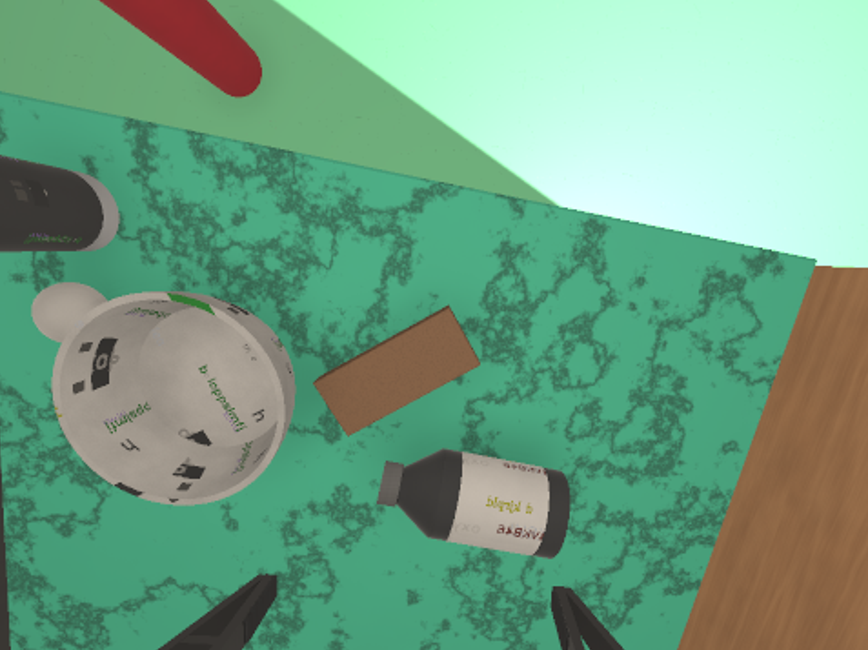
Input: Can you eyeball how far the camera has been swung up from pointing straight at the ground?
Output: 9°
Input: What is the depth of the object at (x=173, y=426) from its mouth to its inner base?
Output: 55 mm
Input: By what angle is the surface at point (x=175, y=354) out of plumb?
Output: 90°
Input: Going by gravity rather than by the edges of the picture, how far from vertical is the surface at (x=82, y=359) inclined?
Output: 5°
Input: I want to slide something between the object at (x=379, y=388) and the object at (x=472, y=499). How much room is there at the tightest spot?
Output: 28 mm
